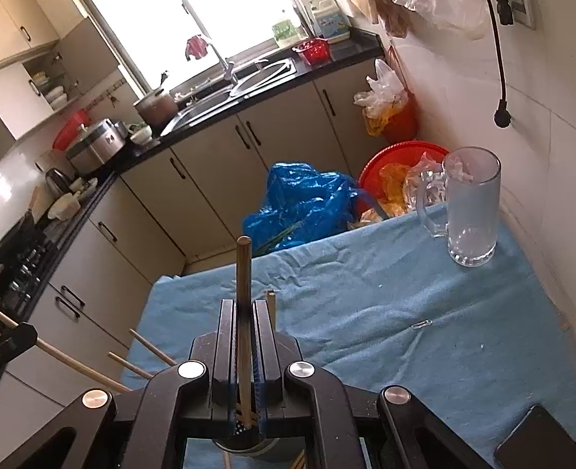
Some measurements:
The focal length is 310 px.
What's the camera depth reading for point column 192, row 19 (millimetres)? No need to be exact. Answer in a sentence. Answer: Point column 192, row 19 appears at a camera distance of 1434 millimetres.
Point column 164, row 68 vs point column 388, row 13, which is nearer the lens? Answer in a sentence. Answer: Looking at point column 164, row 68 and point column 388, row 13, what sits nearer the lens is point column 388, row 13.
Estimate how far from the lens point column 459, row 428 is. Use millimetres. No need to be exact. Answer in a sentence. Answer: Point column 459, row 428 has a depth from the camera of 254 millimetres.
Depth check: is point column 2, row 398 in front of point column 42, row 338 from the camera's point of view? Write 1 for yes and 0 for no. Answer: 1
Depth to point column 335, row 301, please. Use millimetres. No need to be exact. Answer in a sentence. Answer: From the viewpoint of this photo, point column 335, row 301 is 450 millimetres away.
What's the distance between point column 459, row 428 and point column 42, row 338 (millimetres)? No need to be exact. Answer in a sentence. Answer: The estimated distance from point column 42, row 338 to point column 459, row 428 is 1179 millimetres.
